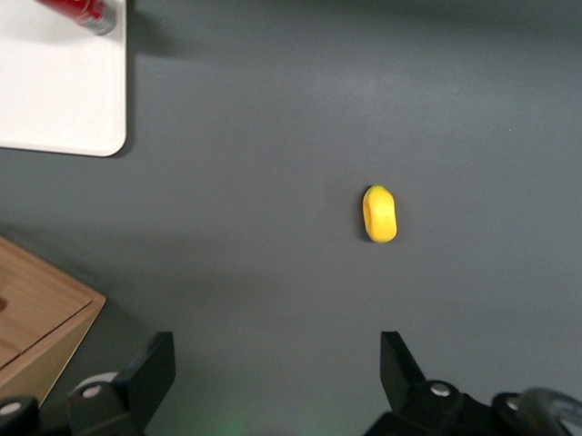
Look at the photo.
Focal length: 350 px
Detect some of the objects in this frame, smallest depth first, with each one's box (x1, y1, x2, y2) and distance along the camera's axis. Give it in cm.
- wooden box: [0, 237, 105, 401]; 45.9 cm
- white tray: [0, 0, 126, 156]; 49.1 cm
- yellow object: [363, 185, 397, 243]; 50.0 cm

